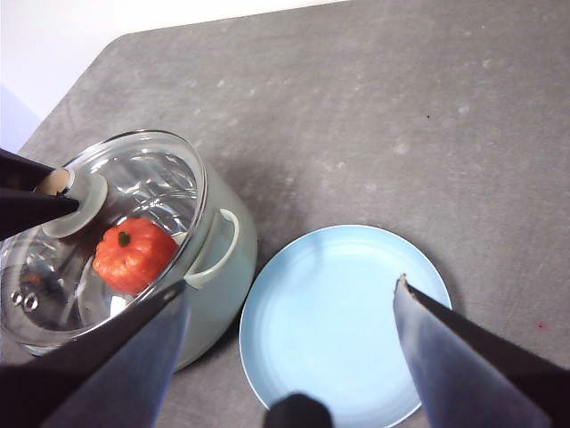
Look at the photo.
<question>Should the operator aim the camera further left or right to push the lid out of the frame sooner?</question>
<answer>right</answer>
<question>Suppose someone pokes the orange pumpkin so it slides right in the picture; does it go away from the centre or toward the centre of the frame?</question>
<answer>toward the centre</answer>
